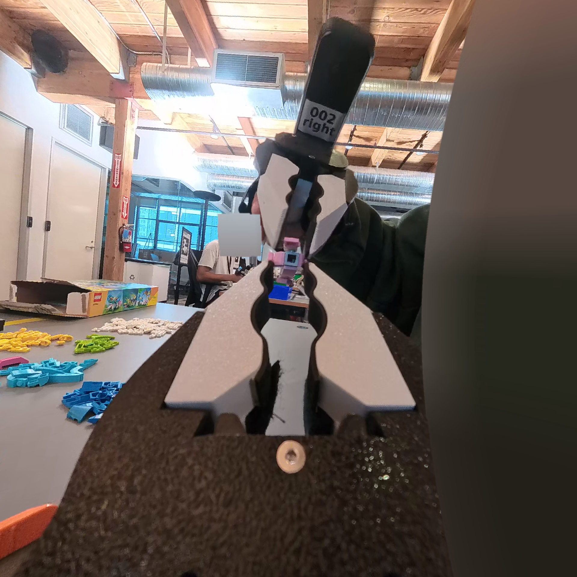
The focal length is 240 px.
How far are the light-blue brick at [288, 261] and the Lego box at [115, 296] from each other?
0.65 m
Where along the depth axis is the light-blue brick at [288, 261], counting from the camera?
0.14 m
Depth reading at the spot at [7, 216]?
3.22 m
